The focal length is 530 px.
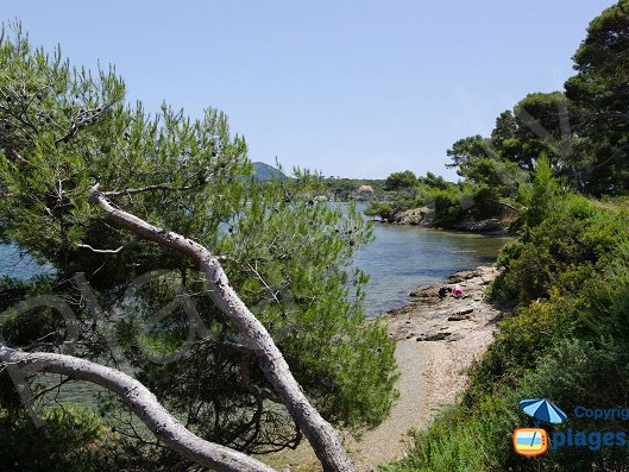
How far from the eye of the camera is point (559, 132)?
3115 centimetres

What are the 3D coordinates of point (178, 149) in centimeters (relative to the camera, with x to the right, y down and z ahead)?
(-184, -118, 715)

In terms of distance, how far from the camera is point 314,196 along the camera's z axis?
769cm

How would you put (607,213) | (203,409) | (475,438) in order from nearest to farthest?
(475,438) < (203,409) < (607,213)

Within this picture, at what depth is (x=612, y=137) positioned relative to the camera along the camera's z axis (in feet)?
99.9

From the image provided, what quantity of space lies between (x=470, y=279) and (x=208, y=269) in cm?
2189

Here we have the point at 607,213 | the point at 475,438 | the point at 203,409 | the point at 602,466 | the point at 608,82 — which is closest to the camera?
the point at 602,466

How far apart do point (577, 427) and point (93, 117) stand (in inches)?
275

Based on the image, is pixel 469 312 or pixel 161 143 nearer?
pixel 161 143

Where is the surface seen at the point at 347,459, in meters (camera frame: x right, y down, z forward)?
(0.36, 2.38, 5.60)

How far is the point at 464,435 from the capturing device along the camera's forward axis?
6555 millimetres

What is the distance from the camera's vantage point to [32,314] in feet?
22.3

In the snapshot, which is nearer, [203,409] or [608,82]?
[203,409]

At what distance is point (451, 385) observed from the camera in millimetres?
12344

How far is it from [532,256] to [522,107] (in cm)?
2103

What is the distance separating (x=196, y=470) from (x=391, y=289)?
1962 centimetres

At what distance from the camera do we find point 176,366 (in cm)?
715

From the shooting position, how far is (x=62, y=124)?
6909 millimetres

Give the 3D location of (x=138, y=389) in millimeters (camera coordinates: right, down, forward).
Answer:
(-1846, 1609, 5540)

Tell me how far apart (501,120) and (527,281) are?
43.1 meters

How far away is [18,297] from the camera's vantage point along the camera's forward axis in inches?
272

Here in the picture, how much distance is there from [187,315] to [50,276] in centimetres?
191

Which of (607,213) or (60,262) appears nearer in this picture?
(60,262)
